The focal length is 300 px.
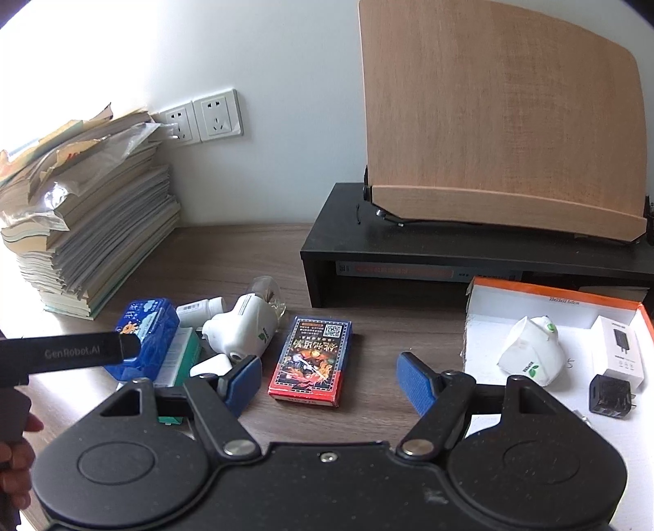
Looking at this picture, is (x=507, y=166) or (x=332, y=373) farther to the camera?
(x=507, y=166)

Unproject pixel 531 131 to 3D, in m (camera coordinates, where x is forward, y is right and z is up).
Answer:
(0.245, 0.221, 0.169)

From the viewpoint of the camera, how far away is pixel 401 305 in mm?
329

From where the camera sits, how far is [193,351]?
28.3 cm

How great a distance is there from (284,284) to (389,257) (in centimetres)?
15.4

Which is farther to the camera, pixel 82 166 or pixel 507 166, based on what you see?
pixel 82 166

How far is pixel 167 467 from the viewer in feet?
0.149

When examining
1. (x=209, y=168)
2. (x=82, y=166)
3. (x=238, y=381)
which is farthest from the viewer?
(x=209, y=168)

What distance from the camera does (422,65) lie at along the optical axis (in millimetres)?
248

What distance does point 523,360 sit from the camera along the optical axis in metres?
0.208

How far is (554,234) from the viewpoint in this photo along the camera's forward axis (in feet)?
0.904

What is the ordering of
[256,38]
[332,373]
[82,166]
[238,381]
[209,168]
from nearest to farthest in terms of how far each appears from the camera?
[238,381], [332,373], [82,166], [256,38], [209,168]

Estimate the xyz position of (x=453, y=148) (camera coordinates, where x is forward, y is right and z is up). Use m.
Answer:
(0.278, 0.131, 0.145)

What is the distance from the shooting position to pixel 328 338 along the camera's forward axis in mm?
281

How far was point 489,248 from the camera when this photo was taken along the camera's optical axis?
0.884ft

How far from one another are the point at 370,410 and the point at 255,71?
0.478 m

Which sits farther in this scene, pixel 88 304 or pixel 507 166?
pixel 88 304

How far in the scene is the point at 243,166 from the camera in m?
0.480

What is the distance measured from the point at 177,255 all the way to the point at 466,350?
0.462 m

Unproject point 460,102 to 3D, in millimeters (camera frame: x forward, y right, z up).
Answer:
(255, 137, 193)

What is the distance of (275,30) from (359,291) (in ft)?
1.321

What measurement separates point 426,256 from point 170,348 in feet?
0.863

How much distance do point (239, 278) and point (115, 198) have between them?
25.5cm
